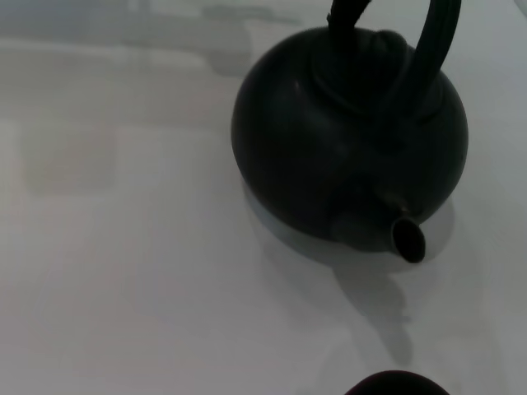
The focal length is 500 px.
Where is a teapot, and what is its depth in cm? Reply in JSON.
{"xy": [351, 136], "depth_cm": 23.7}
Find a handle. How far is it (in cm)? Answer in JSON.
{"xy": [436, 40], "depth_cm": 20.8}
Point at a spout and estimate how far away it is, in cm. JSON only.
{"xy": [408, 239], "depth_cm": 20.0}
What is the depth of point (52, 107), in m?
0.323
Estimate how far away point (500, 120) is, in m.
0.410
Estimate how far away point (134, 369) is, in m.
0.231
